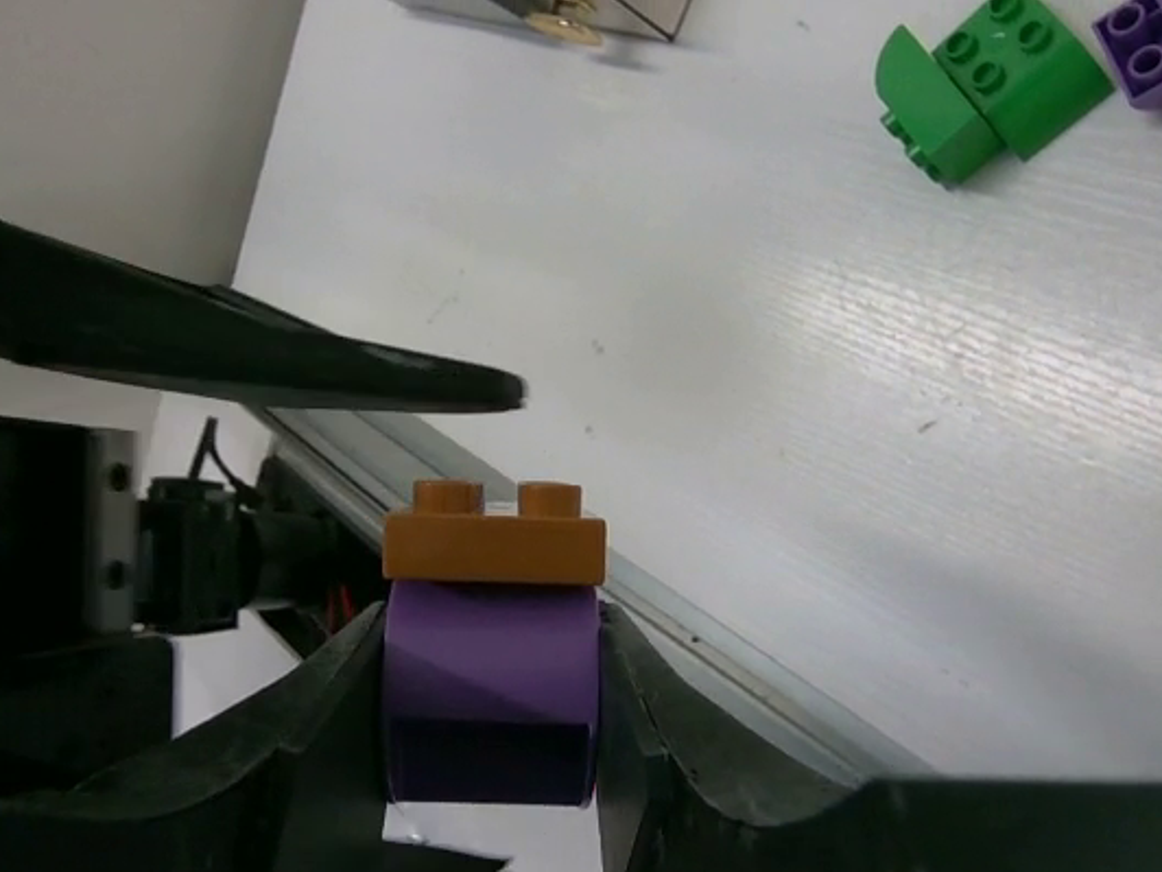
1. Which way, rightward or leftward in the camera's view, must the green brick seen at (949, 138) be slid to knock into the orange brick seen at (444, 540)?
leftward
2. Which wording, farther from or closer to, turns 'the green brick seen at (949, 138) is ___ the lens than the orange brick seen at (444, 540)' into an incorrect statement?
closer to
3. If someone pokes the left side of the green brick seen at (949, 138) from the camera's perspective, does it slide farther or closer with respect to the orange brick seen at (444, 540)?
farther
